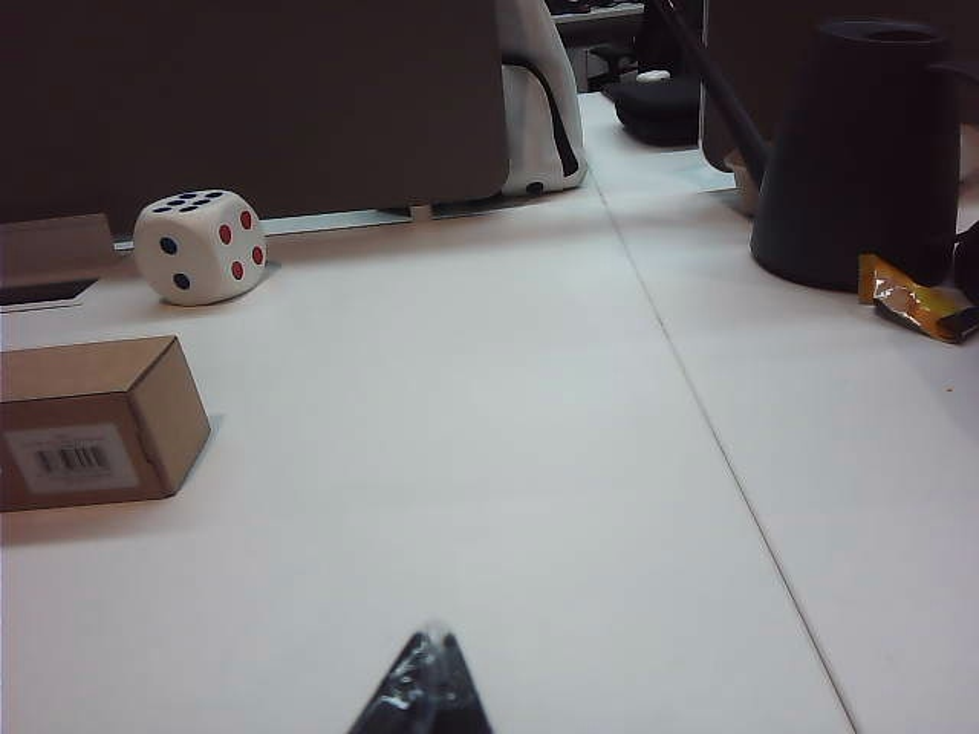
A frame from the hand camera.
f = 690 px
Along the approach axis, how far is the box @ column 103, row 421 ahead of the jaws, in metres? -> 0.223 m
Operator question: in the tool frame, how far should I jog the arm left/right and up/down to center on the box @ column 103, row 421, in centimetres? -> left: 19.7 cm; down: 12.9 cm
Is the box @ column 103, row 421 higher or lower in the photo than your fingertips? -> higher
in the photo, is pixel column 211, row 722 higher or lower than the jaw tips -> lower
